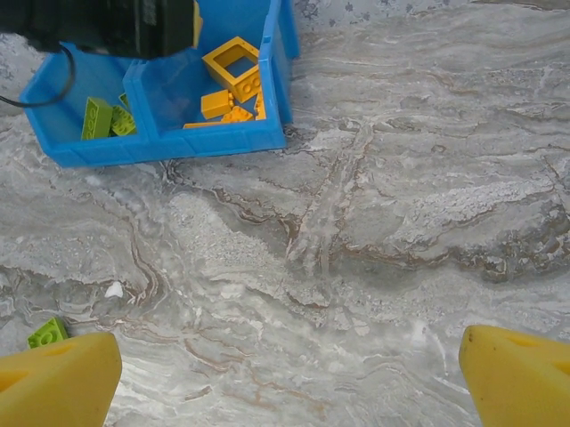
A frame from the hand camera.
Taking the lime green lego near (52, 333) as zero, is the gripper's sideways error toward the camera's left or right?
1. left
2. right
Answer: 2
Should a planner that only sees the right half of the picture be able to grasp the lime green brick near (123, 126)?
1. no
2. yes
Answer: 1
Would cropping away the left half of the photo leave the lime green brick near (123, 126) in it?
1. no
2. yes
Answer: 1
